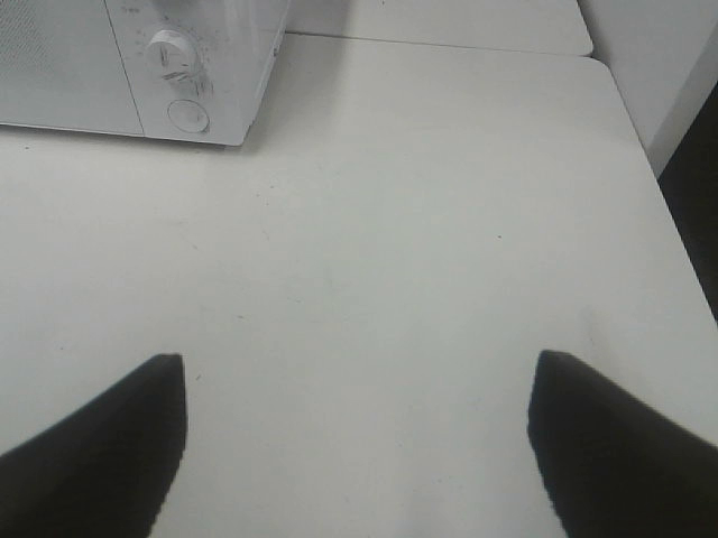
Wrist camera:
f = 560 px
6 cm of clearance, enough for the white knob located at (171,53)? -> Yes
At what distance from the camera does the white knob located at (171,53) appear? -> Approx. 43.8 cm
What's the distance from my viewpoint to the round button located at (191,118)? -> Approx. 50.4 cm
